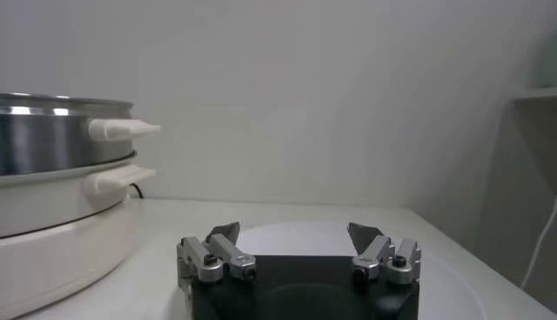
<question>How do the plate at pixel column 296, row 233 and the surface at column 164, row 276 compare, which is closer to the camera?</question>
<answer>the surface at column 164, row 276</answer>
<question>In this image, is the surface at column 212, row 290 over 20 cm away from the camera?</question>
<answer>no</answer>
